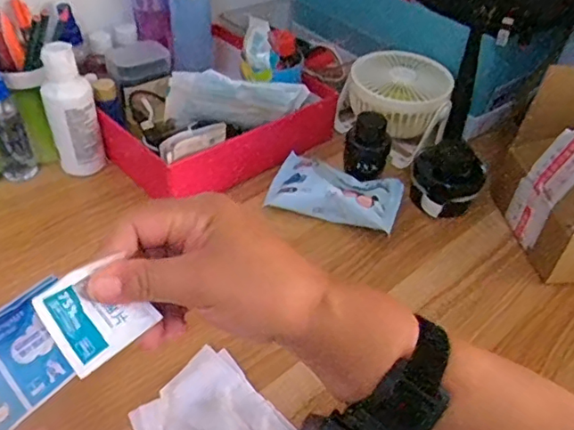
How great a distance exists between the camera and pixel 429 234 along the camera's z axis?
1.759 feet

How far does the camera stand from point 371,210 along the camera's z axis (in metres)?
0.51

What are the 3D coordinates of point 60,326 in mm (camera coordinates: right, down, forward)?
(-108, 53, 265)

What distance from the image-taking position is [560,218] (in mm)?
476

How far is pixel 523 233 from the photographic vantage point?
518mm

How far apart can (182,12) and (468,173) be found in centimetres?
33.8

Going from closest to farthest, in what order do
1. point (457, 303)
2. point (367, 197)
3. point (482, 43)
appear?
point (457, 303) < point (367, 197) < point (482, 43)

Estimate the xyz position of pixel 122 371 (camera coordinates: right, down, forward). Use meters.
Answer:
(-0.117, 0.112, 0.391)

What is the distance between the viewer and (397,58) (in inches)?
24.90

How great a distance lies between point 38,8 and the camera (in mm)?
564

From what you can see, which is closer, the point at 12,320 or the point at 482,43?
the point at 12,320

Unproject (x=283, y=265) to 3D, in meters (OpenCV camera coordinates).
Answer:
(-0.001, 0.028, 0.297)

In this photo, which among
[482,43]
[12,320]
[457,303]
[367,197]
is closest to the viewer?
[12,320]

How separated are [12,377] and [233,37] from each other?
522 mm

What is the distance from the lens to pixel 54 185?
55.9 centimetres

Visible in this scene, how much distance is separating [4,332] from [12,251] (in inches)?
8.99

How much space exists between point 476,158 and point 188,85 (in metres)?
0.29

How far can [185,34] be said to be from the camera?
23.74 inches

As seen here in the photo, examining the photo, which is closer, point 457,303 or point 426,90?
point 457,303

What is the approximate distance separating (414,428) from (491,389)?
4.8 centimetres

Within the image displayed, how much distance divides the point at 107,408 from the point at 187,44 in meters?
0.39

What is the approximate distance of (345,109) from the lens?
66.8 centimetres

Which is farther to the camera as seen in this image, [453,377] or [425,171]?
[425,171]
